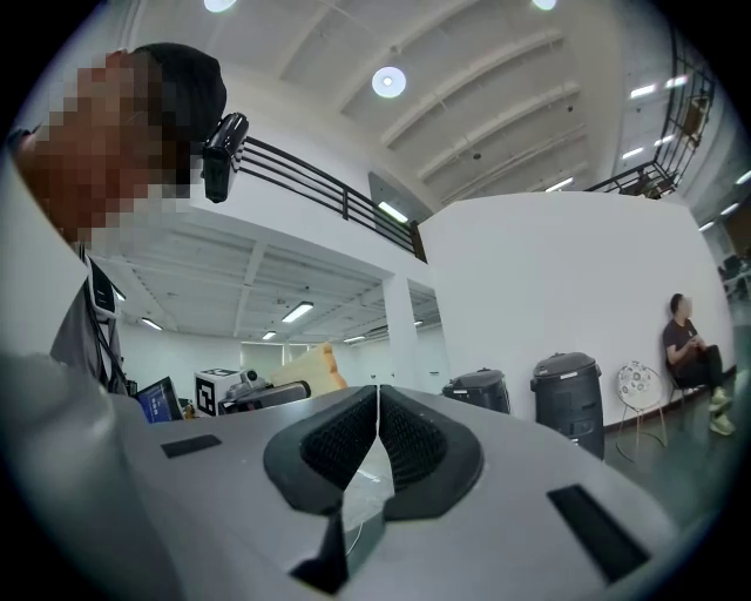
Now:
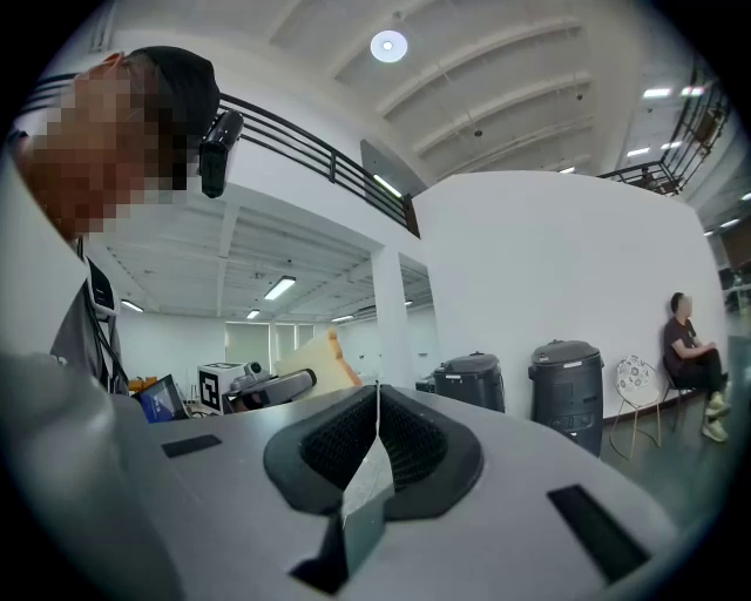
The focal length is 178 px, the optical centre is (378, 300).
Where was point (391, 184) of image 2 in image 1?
[397, 210]
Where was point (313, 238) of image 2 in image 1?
[330, 268]
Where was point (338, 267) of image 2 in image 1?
[352, 292]
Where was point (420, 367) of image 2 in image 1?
[432, 385]
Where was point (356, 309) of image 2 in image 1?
[367, 329]
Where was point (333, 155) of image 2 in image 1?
[345, 191]
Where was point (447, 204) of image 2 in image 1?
[451, 230]
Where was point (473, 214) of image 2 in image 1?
[475, 238]
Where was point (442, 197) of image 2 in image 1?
[446, 223]
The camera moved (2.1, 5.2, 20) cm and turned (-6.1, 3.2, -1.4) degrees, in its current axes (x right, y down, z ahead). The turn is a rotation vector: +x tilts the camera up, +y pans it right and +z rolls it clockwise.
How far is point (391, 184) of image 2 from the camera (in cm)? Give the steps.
Match in image 1: (397, 210)
Lens distortion: too large to triangulate
Depth ≈ 492.0 cm
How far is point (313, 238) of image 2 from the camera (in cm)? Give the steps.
Match in image 1: (330, 268)
Lens distortion: small
Without the rotation = (330, 268) rotated by (6.1, -3.2, 1.4) degrees = (319, 246)
Shift in y = 246 - 238 = 8 px, too small to triangulate
Depth ≈ 201.4 cm
